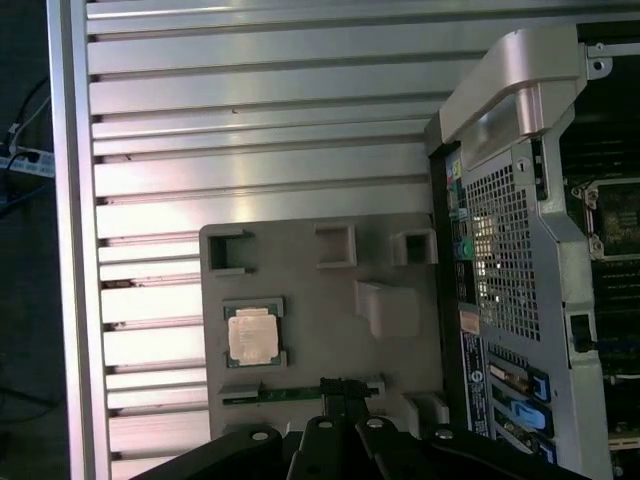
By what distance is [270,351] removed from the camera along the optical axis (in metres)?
0.350

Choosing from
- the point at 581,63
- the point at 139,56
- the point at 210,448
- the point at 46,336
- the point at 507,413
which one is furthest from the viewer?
the point at 46,336

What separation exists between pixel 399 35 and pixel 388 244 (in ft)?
0.675

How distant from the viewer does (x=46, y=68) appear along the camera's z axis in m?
1.203

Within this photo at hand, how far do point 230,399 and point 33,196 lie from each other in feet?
3.866

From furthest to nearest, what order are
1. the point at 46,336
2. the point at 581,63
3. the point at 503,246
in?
the point at 46,336
the point at 503,246
the point at 581,63

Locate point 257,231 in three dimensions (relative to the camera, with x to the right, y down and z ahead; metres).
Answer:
(-0.058, -0.012, 0.368)

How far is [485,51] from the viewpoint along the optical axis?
0.386m

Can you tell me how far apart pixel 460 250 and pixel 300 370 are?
18.0 centimetres

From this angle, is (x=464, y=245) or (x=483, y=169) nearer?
(x=483, y=169)

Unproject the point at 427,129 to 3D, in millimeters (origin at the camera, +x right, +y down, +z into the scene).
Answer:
(98, -105, 360)

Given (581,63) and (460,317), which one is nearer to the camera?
(581,63)

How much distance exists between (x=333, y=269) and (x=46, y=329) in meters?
1.179

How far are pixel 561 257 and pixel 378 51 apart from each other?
272 millimetres

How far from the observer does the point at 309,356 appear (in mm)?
365

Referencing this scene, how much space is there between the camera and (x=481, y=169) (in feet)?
0.959

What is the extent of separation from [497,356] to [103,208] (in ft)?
1.196

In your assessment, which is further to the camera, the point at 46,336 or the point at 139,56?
the point at 46,336

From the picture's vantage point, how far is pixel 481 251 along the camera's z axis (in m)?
0.305

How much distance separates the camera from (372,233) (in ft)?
1.217

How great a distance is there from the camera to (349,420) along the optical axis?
123 millimetres

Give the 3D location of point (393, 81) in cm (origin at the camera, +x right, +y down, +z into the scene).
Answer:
(7.2, -15.9, 38.3)

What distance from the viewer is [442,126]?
1.061ft
